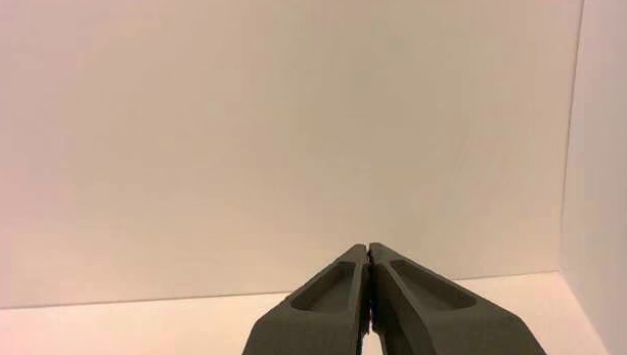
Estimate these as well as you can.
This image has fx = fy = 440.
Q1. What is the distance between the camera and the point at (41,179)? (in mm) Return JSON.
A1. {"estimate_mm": 557}

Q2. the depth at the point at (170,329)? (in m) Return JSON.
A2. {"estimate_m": 0.576}

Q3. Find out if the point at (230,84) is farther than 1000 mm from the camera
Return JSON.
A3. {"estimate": false}

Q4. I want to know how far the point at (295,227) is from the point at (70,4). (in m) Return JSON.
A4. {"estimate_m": 0.349}

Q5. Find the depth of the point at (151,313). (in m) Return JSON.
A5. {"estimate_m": 0.609}

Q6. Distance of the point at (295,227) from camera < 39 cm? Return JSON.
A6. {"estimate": false}

